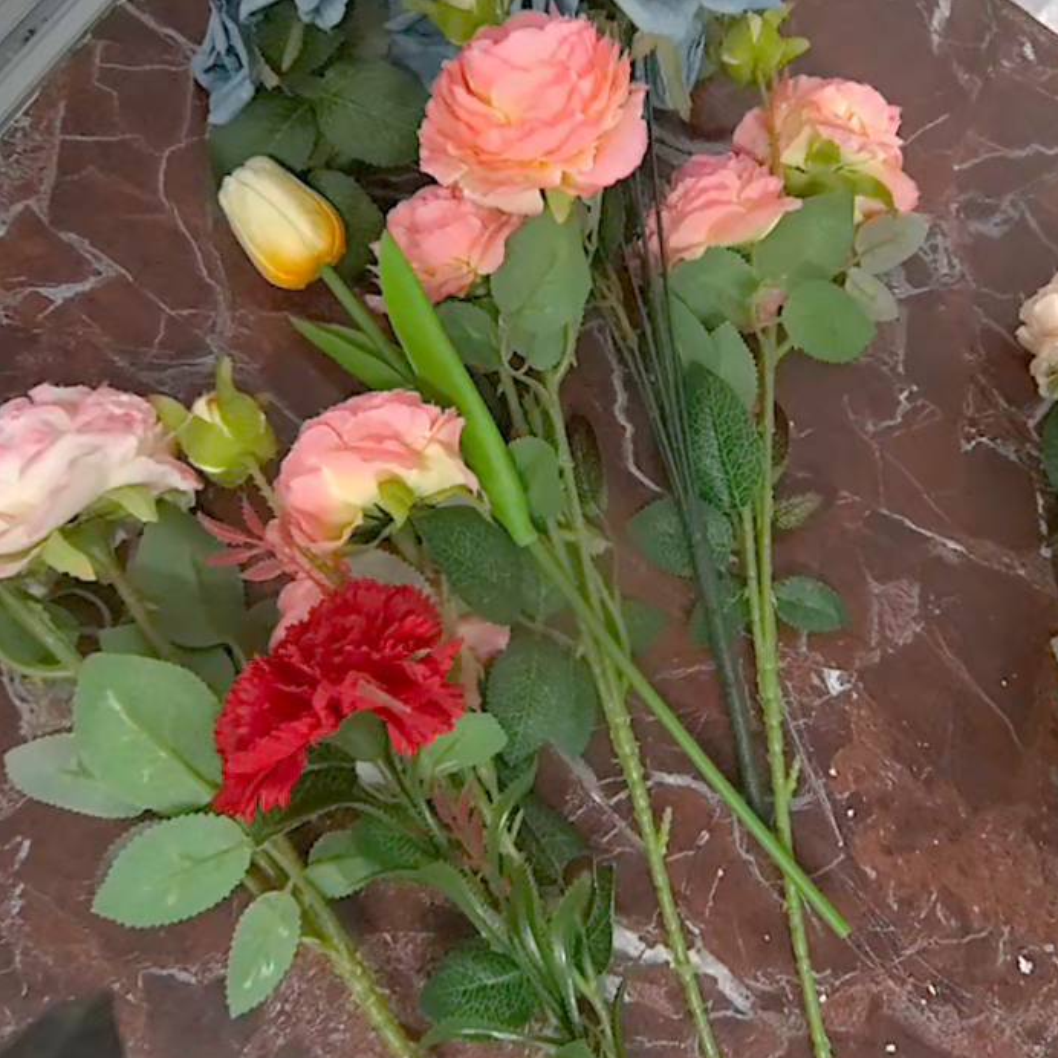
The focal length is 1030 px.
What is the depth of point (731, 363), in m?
0.405
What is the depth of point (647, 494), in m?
0.410
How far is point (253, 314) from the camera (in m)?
0.385
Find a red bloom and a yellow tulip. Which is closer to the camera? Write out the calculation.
Red bloom: at (373, 655), depth ≈ 27.1 cm
Yellow tulip: at (291, 228), depth ≈ 35.5 cm
Compare the depths: 27.1 < 35.5
Closer: red bloom
